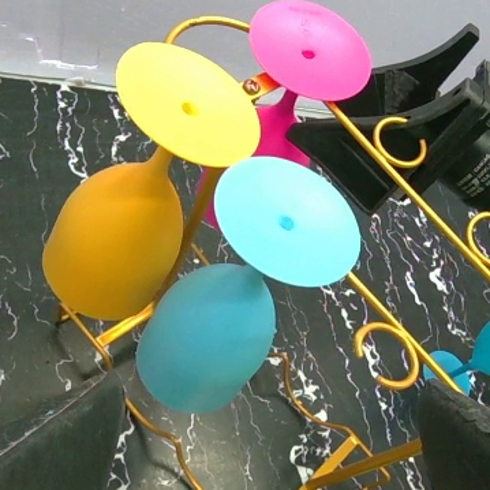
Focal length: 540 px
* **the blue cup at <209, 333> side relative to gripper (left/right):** left
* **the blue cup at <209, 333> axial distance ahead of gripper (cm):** 10
